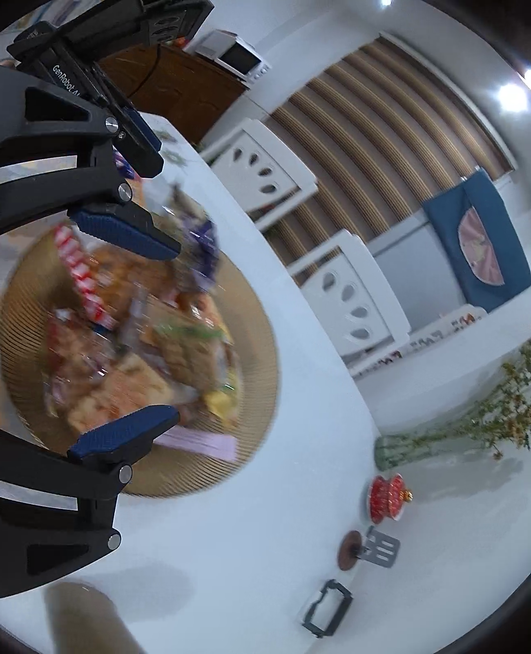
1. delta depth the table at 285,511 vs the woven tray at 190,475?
about 12.0 centimeters
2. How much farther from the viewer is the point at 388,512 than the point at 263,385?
about 8.9 centimeters
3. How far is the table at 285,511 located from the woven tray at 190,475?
about 21.3 centimeters
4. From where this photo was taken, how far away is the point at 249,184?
about 69.4 centimeters
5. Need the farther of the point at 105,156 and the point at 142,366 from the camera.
the point at 142,366
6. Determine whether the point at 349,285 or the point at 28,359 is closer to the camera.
the point at 28,359
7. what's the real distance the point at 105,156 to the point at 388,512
about 62.6 centimeters
